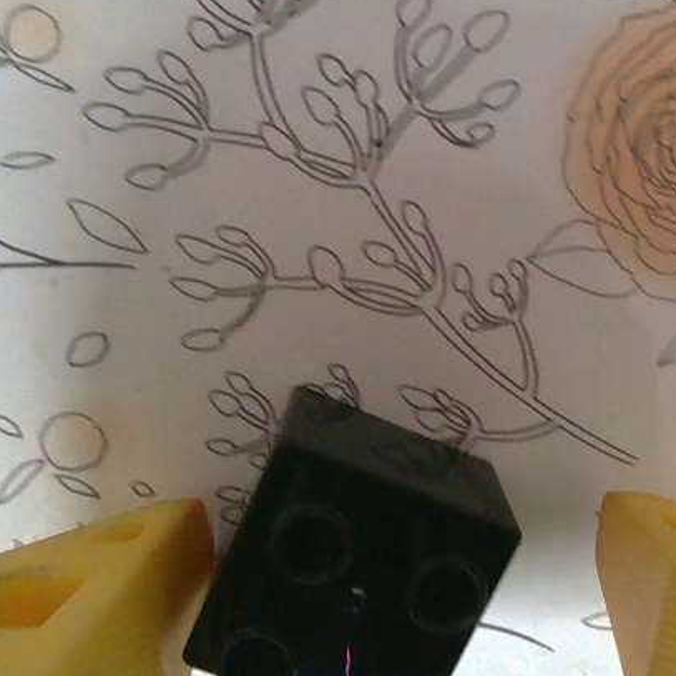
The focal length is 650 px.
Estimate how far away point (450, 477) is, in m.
0.084
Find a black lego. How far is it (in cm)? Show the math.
Position in the image: (362, 540)
Edges: (240, 522), (479, 623)
Apparent span = √((479 − 240)² + (623 − 522)²) = 259 px
True span ≈ 3.1 cm
Depth = focal length × true span / apparent span = 650 × 3.1 / 259 = 7.8 cm
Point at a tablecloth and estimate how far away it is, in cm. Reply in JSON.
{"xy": [362, 133], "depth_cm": 8.6}
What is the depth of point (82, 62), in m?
0.083
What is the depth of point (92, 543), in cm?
7.6
